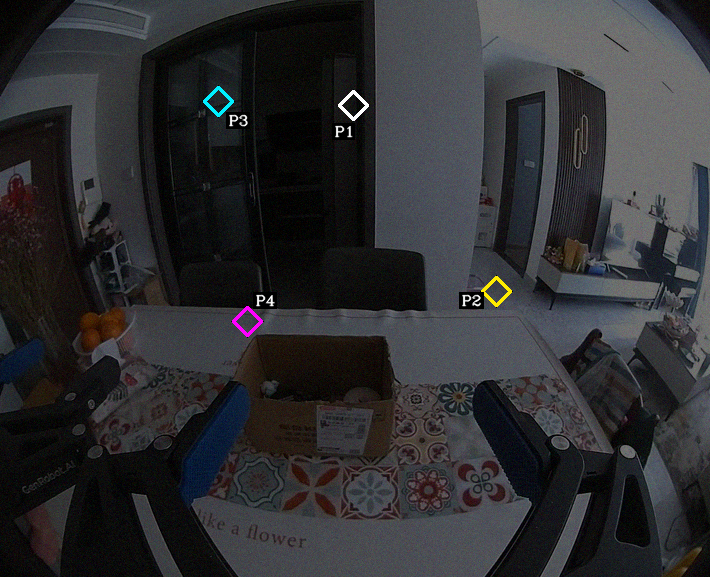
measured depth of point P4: 0.78 m
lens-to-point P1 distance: 1.42 m
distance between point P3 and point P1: 0.85 m
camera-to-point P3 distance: 1.31 m
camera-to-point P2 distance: 2.50 m
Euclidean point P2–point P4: 2.43 m
